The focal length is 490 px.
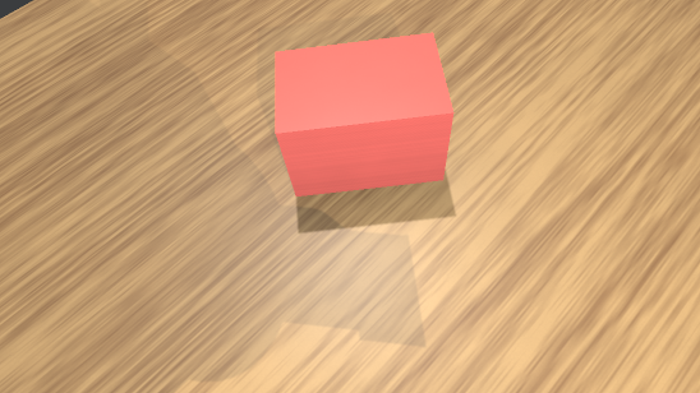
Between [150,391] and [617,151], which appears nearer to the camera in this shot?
[150,391]

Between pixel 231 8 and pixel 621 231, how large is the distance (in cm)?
28.7

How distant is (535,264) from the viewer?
234 millimetres

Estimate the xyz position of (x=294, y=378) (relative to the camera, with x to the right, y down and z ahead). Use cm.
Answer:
(-2.4, 8.0, 21.5)

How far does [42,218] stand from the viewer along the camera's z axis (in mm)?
269

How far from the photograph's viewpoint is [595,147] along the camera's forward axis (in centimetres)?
26.6

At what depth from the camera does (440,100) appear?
0.22m

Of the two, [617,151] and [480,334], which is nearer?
[480,334]

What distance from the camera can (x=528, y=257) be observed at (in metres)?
0.24

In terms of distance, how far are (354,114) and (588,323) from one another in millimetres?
139

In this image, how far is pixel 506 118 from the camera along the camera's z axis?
0.28 m

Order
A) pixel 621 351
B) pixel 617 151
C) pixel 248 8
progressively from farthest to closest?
pixel 248 8 > pixel 617 151 > pixel 621 351

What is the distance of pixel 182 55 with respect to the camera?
1.083 feet

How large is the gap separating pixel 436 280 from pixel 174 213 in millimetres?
142

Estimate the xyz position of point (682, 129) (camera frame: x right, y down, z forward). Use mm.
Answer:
(179, -36, 268)

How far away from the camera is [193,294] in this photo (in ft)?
0.78

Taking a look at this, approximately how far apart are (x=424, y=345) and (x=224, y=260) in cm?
10.6
